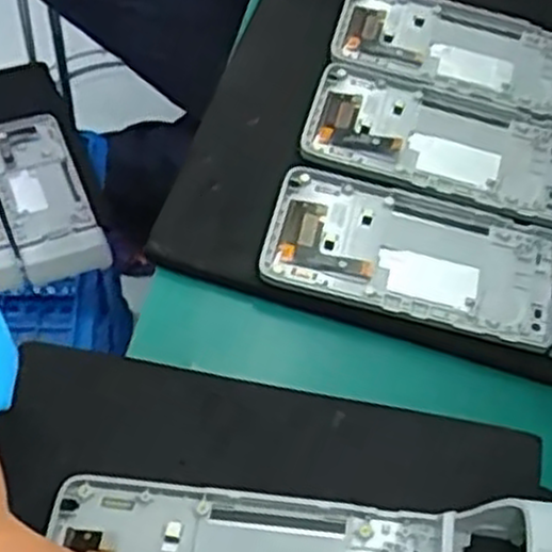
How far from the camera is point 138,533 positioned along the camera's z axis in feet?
1.13

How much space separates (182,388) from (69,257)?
18.56 inches

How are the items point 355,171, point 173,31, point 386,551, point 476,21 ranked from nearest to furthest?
point 386,551, point 355,171, point 476,21, point 173,31

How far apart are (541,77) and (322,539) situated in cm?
35.5

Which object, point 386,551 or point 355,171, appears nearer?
point 386,551

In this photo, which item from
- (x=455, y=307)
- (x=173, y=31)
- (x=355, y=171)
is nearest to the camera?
(x=455, y=307)

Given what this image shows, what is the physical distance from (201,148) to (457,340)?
18.8 centimetres

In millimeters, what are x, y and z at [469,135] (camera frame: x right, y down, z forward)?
(120, -86, 522)

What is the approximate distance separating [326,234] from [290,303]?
4.3cm

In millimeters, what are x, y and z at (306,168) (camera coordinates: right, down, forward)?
(18, -61, 486)

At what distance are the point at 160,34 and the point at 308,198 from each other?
0.55m

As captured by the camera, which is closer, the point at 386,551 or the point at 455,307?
the point at 386,551

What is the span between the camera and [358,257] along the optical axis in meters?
0.46

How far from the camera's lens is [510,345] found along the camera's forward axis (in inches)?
17.44

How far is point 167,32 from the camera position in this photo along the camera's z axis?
0.96 metres

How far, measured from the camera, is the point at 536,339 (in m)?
0.44

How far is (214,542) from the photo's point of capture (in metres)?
0.34

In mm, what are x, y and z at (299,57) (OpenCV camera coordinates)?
(16, -140, 556)

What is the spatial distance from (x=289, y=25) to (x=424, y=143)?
0.15 m

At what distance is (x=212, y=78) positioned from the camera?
0.99m

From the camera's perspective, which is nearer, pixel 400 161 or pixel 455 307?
pixel 455 307

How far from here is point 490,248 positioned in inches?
18.76

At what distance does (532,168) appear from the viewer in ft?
1.67
